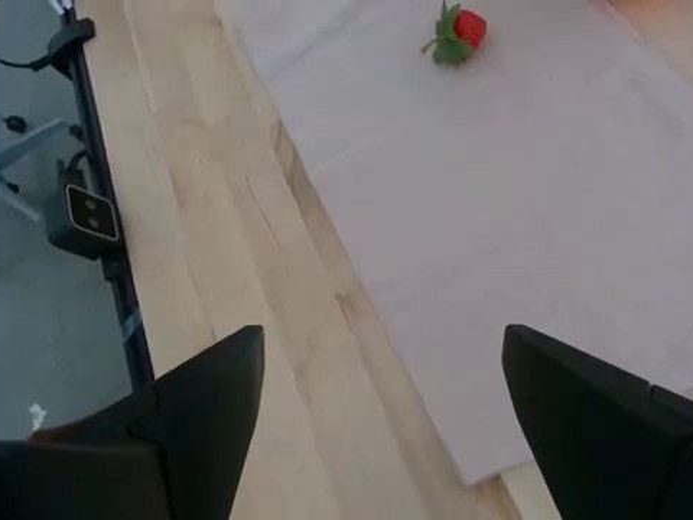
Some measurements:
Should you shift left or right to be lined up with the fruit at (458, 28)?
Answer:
Right
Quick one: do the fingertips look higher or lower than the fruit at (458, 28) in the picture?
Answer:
Lower
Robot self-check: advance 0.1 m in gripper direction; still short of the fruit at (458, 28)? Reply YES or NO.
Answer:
YES
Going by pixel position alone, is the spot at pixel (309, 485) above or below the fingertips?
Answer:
Below
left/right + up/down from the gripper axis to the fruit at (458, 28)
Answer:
Right by 0.064 m; up by 0.094 m
